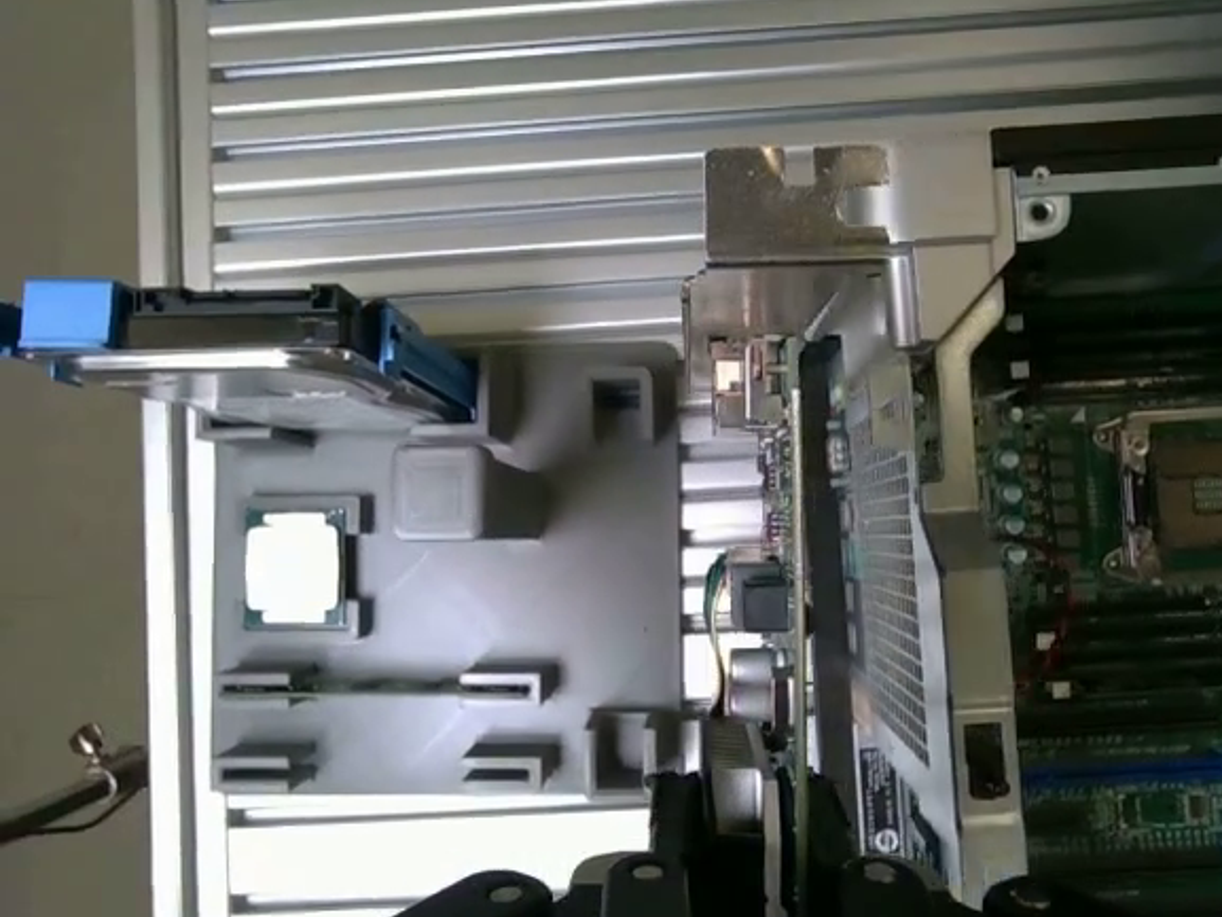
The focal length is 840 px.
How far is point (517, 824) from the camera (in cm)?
38.5
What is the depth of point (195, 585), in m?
0.396
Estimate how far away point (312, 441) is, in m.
0.388
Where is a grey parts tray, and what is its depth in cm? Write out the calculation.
Position in the image: (515, 585)
Edge pixels: (217, 570), (678, 570)
Span in pixels = 678 - 217 = 461 px
Actual span ~ 21.6 cm
Depth = focal length * actual span / span in pixels = 840 * 21.6 / 461 = 39.4 cm
